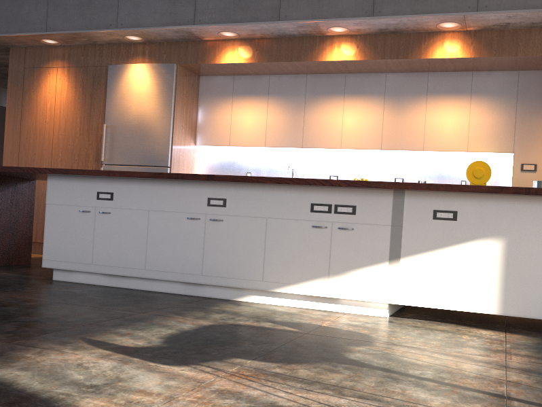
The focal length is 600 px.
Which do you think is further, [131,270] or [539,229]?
[131,270]

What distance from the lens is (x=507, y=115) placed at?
21.2 ft

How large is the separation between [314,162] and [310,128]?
452 mm

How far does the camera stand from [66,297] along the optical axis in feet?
14.3

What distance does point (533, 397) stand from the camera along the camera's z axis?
2340 millimetres

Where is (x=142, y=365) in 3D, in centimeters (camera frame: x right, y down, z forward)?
(-54, 68, 253)

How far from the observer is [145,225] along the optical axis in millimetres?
4960

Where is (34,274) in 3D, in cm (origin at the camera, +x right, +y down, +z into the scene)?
(-220, 66, 571)

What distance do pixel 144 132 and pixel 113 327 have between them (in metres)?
4.41

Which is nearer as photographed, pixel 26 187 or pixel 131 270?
pixel 131 270

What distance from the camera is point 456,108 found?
6.66 m

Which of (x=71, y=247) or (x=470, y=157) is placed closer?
(x=71, y=247)

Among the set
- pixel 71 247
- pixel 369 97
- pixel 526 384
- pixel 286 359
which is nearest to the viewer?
pixel 526 384

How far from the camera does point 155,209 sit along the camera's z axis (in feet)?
16.2

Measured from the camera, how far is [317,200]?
14.5ft

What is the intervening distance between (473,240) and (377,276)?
71 cm

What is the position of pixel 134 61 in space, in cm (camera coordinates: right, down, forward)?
(-167, -175, 760)

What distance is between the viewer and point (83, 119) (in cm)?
784

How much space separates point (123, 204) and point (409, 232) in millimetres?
2357

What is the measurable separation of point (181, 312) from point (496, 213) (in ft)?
7.24

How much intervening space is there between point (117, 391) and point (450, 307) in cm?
259

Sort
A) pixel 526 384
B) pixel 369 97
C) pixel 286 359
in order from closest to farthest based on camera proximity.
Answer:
pixel 526 384
pixel 286 359
pixel 369 97

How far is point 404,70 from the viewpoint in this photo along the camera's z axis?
268 inches
